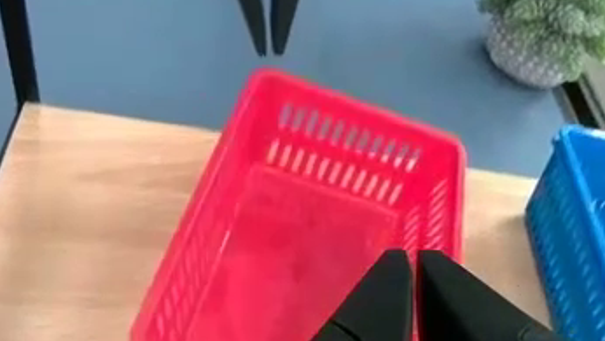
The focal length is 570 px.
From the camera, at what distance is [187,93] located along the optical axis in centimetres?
40.1

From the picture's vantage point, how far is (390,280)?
8.8 centimetres

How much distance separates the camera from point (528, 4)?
433mm

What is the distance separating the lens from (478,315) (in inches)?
2.97

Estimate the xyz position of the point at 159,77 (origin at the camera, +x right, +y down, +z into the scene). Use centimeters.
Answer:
(-9.5, -6.3, 40.4)

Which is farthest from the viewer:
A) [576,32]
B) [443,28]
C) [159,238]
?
[443,28]

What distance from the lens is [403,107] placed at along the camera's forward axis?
448 mm

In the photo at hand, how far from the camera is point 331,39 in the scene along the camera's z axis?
0.48m

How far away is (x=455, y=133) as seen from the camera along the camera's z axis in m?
0.44

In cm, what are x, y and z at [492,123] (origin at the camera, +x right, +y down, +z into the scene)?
(15.9, -4.0, 46.2)

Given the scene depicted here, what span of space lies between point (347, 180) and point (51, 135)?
0.15 meters

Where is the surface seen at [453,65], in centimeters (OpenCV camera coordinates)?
(13.6, -9.4, 50.1)

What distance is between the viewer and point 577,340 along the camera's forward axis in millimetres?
275

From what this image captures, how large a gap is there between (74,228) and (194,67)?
0.18 meters

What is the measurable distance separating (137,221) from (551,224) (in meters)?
0.23

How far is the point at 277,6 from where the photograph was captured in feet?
0.86

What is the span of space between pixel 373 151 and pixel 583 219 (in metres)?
0.12

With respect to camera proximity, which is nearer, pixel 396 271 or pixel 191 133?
pixel 396 271

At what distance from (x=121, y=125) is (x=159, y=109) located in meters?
0.07

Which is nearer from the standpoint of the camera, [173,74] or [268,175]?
[268,175]

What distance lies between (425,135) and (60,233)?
0.18m

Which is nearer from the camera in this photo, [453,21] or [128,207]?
[128,207]

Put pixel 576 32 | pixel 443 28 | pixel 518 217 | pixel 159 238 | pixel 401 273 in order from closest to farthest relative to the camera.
pixel 401 273 < pixel 159 238 < pixel 518 217 < pixel 576 32 < pixel 443 28
